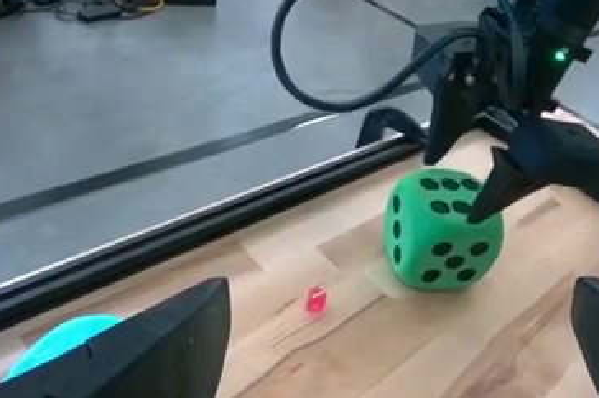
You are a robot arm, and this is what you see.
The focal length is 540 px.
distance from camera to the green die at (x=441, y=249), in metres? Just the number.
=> 0.430
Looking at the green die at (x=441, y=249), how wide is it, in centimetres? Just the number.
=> 9.7
